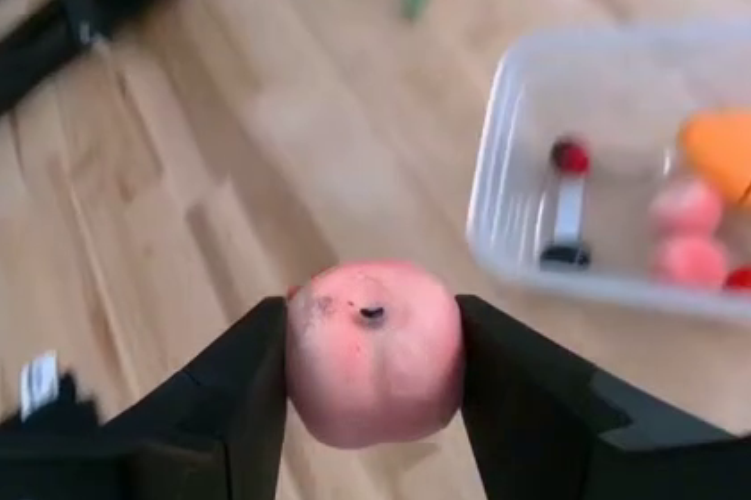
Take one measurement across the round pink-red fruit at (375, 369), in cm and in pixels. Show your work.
True size ≈ 2.9 cm
Edge pixels: (375, 261), (375, 443)
Size in pixels = 443 - 261 = 182 px
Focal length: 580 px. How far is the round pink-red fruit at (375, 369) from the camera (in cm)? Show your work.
Depth = focal length * true size / size in pixels = 580 * 2.9 / 182 = 9.2 cm
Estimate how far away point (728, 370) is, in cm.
27.4
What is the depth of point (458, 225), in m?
0.350
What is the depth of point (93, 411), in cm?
40.5
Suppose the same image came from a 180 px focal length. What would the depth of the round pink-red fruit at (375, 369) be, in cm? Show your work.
Depth = focal length * true size / size in pixels = 180 * 2.9 / 182 = 2.9 cm
